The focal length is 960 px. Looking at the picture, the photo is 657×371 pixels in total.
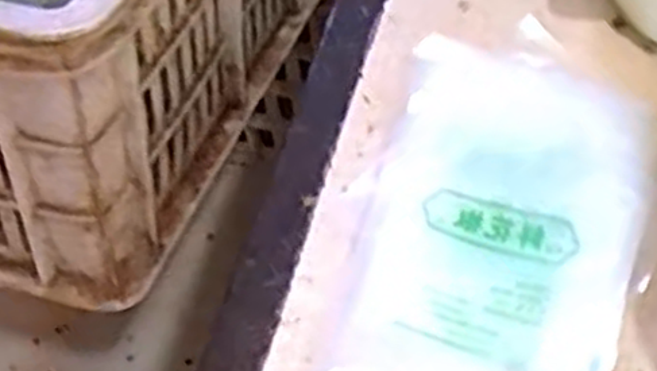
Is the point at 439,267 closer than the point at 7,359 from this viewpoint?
Yes

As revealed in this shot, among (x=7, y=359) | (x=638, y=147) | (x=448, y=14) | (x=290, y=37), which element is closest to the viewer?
(x=638, y=147)

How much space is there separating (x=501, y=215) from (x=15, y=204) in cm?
20.9

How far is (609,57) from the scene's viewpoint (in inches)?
17.48

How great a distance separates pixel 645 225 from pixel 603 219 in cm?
1.7

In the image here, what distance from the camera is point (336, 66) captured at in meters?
0.450

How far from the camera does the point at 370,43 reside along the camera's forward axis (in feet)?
1.500

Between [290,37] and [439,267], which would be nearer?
[439,267]

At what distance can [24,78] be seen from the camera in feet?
1.185

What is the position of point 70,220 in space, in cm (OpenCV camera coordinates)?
(-11.1, 1.5, 41.9)

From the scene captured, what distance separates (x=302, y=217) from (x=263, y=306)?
0.044 m

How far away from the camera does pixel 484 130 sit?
1.375 ft

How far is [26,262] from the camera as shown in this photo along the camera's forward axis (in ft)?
1.478

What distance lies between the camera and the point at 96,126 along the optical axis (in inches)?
15.48

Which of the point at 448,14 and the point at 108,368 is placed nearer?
the point at 448,14

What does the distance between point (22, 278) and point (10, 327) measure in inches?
17.68

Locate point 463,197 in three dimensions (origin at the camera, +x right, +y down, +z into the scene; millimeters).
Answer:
(57, 5, 405)

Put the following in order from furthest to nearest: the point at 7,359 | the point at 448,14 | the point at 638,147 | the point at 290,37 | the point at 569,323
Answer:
the point at 7,359
the point at 290,37
the point at 448,14
the point at 638,147
the point at 569,323

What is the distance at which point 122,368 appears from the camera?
85.1 cm

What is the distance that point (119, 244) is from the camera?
0.442 meters

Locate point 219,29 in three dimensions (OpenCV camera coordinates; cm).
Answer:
(-5.7, -8.1, 50.2)

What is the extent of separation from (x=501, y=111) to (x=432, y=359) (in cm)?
11.9

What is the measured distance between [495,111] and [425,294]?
0.093m
